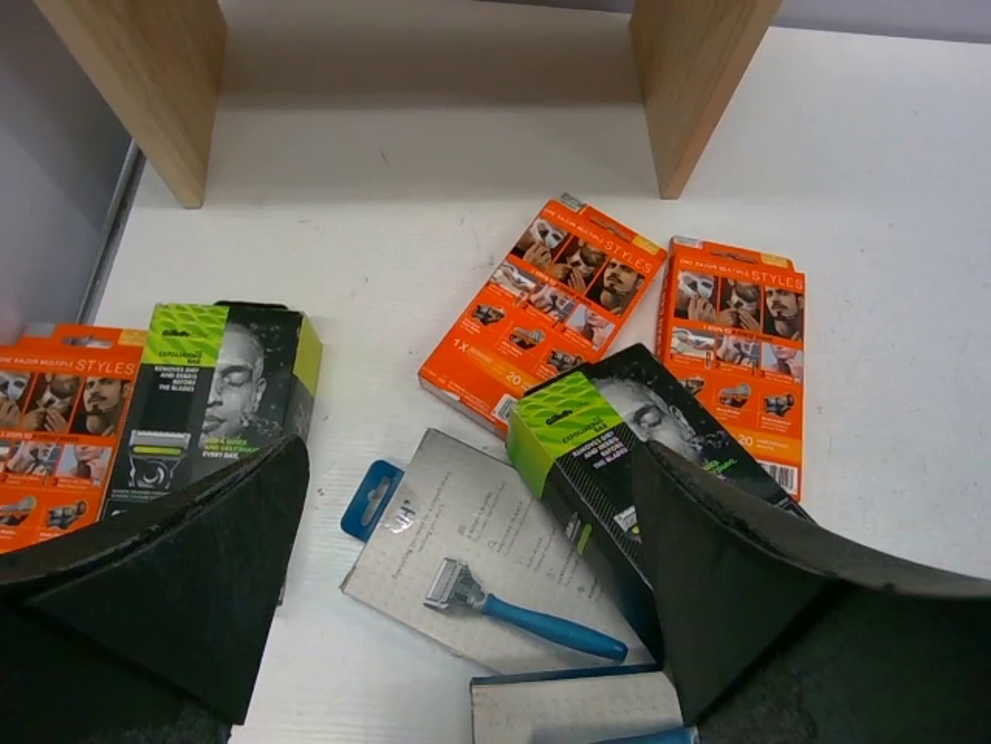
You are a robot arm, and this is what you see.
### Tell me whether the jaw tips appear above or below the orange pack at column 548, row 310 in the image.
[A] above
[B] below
B

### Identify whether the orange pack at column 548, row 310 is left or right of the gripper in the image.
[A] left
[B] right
B

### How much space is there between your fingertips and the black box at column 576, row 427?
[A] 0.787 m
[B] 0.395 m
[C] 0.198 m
C

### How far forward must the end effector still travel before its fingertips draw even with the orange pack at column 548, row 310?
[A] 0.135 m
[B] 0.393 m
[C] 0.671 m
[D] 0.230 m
D

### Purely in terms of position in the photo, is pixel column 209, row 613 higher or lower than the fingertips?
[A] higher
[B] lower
B

